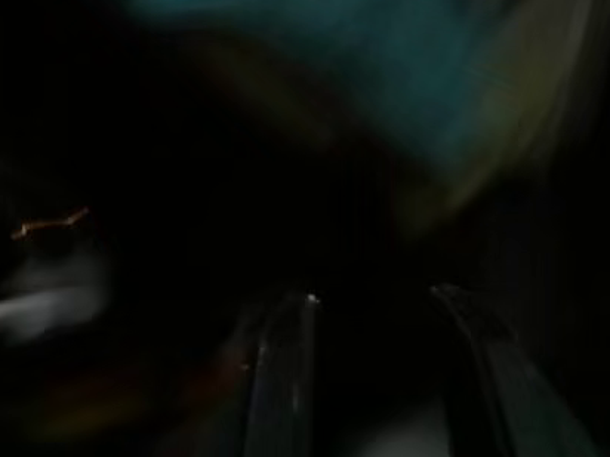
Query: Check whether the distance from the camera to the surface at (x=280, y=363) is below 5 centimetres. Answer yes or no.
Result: No
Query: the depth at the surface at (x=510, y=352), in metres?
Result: 0.080 metres
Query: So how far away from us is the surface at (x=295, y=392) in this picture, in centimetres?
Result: 7.5 centimetres
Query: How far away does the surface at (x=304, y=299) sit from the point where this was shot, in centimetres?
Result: 9.2 centimetres
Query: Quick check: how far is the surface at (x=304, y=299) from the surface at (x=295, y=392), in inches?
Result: 0.8 inches
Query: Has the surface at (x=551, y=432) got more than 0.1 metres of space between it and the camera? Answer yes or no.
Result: No
